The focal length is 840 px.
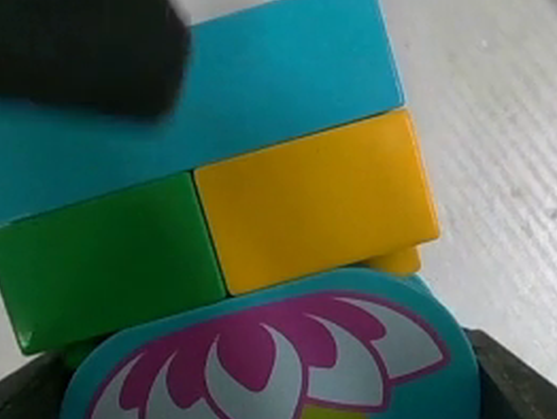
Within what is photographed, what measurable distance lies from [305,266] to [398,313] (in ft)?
0.047

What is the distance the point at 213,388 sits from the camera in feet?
0.376

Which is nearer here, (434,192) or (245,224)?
(245,224)

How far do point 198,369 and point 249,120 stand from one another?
34mm

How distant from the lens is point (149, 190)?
0.115 meters

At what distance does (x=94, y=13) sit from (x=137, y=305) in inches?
1.85

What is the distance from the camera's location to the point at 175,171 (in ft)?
0.375

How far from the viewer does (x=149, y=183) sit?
11.5 centimetres

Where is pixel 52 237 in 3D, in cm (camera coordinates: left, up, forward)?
(3.1, -0.4, 11.5)

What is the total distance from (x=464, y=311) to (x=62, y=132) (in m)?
0.102

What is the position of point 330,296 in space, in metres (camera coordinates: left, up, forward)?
(-0.007, -0.012, 0.114)

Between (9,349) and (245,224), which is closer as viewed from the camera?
(245,224)

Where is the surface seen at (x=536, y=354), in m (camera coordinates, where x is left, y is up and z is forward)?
(-0.056, -0.032, 0.181)

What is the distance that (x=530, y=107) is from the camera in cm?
18.0

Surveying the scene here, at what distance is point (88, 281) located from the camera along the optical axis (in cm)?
11.5

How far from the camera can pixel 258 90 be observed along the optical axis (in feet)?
0.371

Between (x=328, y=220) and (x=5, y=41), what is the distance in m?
0.050

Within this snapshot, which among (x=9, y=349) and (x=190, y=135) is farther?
(x=9, y=349)

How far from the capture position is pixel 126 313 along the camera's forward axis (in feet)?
0.379

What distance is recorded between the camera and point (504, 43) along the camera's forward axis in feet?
0.593

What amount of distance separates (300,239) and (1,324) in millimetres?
103
